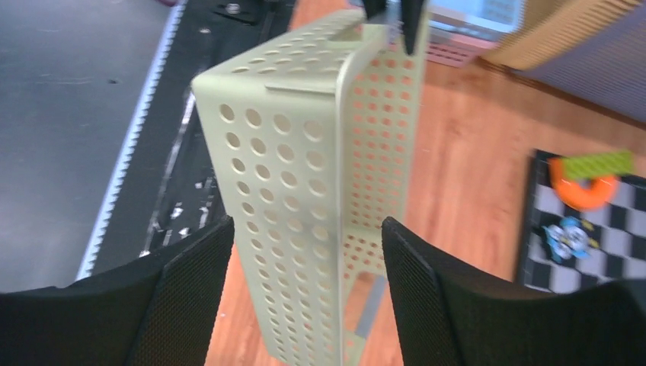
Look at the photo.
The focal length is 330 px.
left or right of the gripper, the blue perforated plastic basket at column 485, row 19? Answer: To grasp the blue perforated plastic basket at column 485, row 19, the jaws have to slide right.
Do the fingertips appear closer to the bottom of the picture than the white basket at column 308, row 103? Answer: Yes.
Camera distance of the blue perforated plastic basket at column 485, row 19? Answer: Seen from the camera, the blue perforated plastic basket at column 485, row 19 lies at a depth of 0.38 meters.
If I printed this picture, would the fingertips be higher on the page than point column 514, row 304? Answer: Yes.
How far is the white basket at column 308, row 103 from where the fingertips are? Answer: Measured at the fingertips, my distance to the white basket at column 308, row 103 is 0.05 meters.
